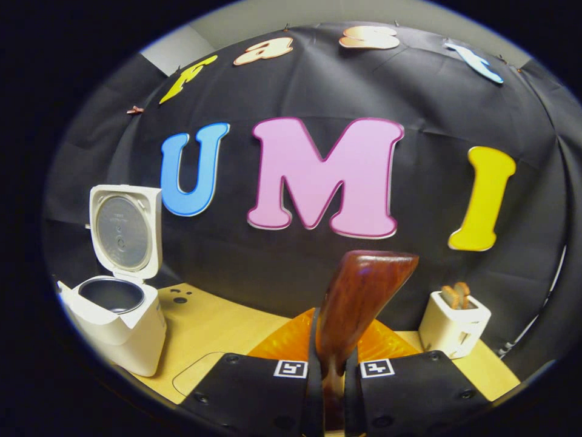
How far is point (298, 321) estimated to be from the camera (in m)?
0.109

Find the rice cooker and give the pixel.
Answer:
(116, 315)

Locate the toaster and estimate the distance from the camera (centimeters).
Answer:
(454, 325), 24.0 centimeters

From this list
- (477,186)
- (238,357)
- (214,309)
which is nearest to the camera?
(238,357)

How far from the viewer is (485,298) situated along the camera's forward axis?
0.990ft

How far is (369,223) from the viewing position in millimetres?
410

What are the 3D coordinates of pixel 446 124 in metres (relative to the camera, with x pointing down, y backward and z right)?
(-0.265, -0.303, 0.352)

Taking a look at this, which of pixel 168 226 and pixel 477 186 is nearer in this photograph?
pixel 477 186

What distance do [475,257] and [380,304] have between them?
51.1 cm

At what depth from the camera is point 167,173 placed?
58.1 cm

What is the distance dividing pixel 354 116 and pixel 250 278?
57.6 centimetres

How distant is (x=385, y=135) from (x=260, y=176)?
0.315 meters

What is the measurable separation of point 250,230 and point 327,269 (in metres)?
0.230

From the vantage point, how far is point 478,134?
0.269m

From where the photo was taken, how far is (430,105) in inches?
12.24

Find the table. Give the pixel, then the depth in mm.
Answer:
[216, 321], 500 mm

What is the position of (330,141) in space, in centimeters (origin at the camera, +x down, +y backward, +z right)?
(-20.0, -40.7, 8.2)

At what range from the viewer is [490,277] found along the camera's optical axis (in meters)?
0.299

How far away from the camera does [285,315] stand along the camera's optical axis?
56.9 centimetres

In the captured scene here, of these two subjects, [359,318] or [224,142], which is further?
[224,142]
